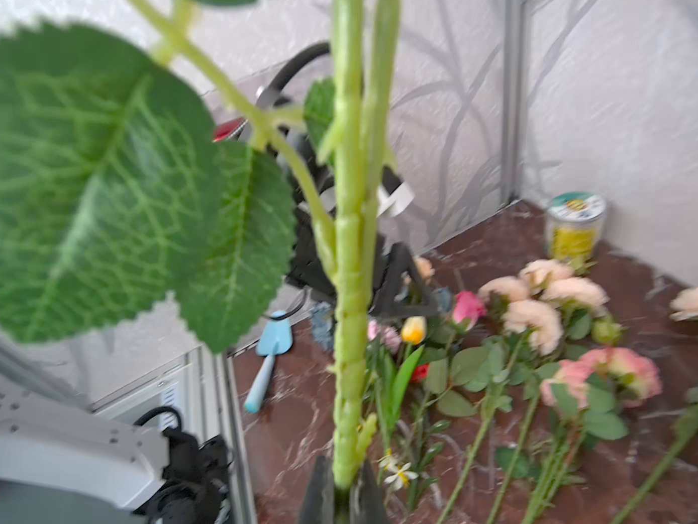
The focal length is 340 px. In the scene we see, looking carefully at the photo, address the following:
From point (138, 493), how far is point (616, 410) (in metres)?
0.560

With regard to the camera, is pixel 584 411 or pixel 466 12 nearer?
pixel 584 411

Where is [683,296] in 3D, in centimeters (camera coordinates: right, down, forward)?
(45.1, 4.4, 47.0)

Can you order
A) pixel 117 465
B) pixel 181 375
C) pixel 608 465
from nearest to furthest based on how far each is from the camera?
1. pixel 117 465
2. pixel 608 465
3. pixel 181 375

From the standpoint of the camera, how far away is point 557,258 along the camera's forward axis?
2.032ft

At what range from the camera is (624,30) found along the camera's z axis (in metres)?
0.490

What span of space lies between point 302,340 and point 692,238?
2.088 feet

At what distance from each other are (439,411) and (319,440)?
0.604 ft

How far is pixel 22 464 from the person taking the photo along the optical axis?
0.266 metres

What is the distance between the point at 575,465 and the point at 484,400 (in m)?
0.112

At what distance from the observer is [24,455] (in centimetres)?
26.4

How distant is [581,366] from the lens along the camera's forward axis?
1.403 ft

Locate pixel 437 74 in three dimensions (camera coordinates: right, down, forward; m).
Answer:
(0.159, -0.313, 0.629)

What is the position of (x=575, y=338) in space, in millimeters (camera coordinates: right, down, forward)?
(315, 100, 478)

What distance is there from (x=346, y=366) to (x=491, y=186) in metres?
0.821

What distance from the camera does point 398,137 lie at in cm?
65.9

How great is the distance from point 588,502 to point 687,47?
1.703ft

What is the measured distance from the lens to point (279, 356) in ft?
2.092

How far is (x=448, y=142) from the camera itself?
27.88 inches

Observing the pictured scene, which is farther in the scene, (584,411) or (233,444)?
(233,444)

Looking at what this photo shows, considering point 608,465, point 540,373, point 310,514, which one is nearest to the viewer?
point 310,514

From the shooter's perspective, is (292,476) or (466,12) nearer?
(292,476)

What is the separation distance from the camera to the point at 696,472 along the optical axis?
368 millimetres
